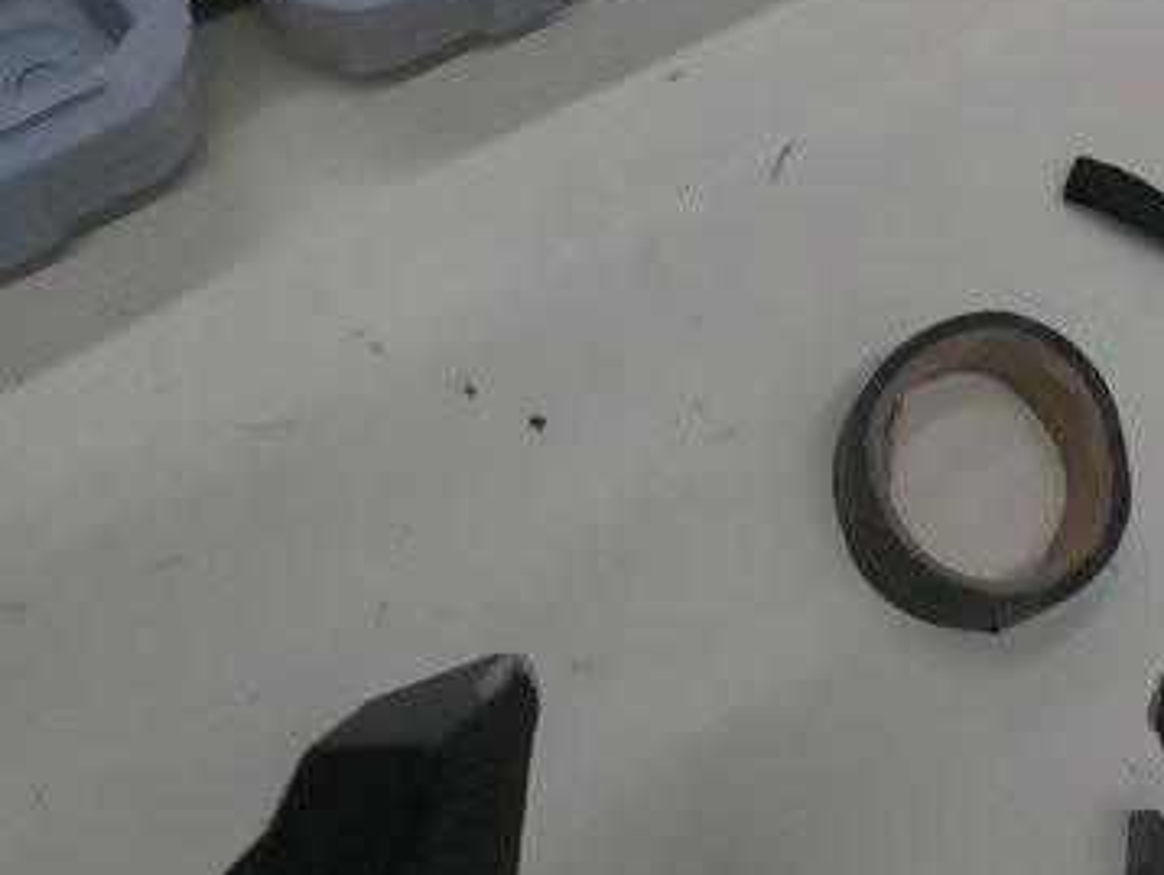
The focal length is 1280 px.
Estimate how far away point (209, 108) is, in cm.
17.1
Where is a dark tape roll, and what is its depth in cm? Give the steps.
Location: (1009, 349)
Endpoints: (914, 342), (1048, 609)
Size in the image = √((1048 − 914)² + (609 − 342)²) = 299 px
Real size ≈ 4.1 cm
Depth = focal length × real size / size in the image = 1280 × 4.1 / 299 = 17.6 cm
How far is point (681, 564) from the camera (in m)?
0.17
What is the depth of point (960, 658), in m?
0.18
